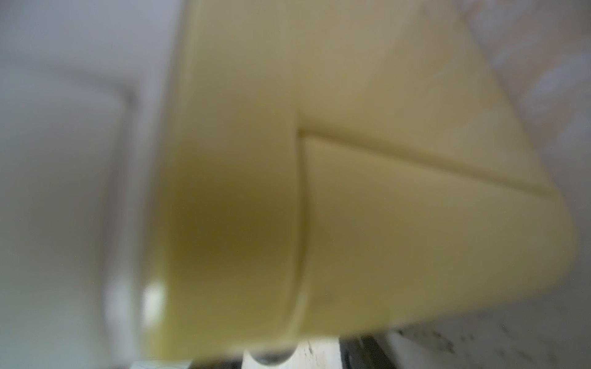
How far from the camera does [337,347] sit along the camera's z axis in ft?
0.339

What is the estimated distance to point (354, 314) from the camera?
0.063 m

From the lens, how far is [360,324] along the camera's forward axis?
6.4 centimetres

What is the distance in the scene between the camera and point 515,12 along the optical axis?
0.176 ft

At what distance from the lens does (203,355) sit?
61 mm

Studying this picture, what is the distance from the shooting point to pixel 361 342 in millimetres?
71

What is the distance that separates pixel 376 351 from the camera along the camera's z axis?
67 mm

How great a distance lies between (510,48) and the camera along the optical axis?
0.180ft
